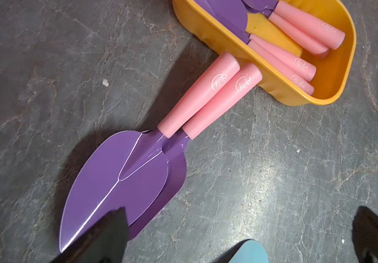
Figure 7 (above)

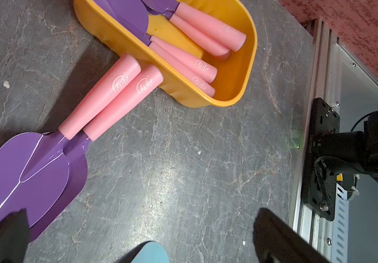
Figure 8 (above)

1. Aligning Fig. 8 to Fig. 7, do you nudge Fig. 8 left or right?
right
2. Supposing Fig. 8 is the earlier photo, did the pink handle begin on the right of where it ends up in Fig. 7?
no
